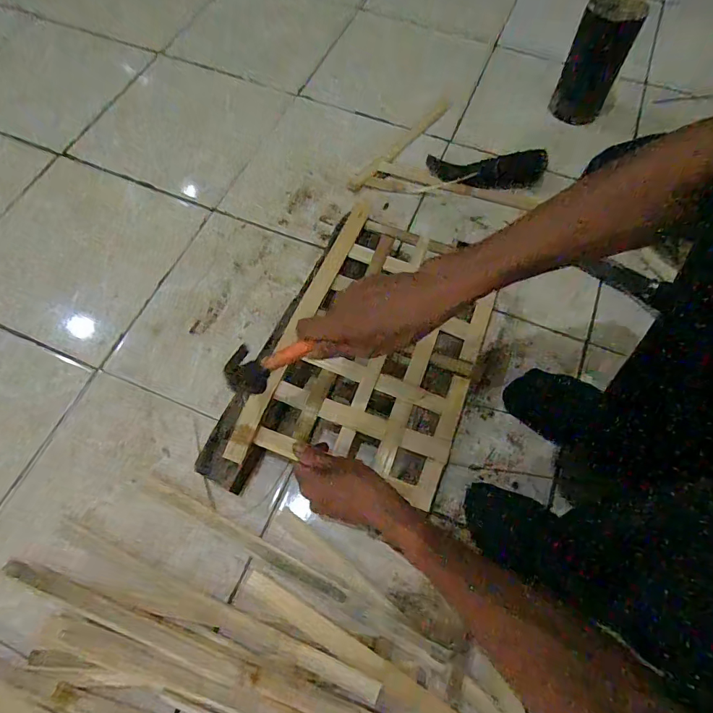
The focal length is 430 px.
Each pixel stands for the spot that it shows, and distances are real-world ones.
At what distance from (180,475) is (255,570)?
0.14 metres

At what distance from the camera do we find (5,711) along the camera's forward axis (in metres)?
0.42

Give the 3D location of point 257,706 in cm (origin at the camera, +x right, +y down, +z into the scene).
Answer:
(-9.7, 34.1, 42.0)

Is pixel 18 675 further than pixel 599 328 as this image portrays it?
No

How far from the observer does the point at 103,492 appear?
51.5cm

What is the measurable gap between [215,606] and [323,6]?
3.104 ft

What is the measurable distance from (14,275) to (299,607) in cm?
61.3

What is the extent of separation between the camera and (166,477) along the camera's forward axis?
1.708ft

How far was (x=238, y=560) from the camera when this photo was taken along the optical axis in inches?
19.00

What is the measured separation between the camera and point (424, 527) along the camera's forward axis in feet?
1.62

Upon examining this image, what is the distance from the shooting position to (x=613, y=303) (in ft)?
1.93

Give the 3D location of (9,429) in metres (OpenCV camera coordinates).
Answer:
(-0.452, 0.095, 0.562)

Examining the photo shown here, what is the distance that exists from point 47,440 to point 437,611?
1.697 feet

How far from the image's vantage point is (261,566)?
479 millimetres

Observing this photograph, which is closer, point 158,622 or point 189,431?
point 158,622

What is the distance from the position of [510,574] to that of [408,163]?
63.6 centimetres

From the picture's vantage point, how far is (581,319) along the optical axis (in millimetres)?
602

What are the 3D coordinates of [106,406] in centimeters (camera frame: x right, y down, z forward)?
(-32.5, 6.5, 56.1)

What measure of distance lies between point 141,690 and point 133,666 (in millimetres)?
23

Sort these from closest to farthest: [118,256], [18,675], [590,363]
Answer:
1. [18,675]
2. [590,363]
3. [118,256]

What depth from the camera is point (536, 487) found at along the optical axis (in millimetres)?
515

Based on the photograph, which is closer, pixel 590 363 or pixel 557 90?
pixel 590 363

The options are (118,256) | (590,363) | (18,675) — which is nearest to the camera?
(18,675)
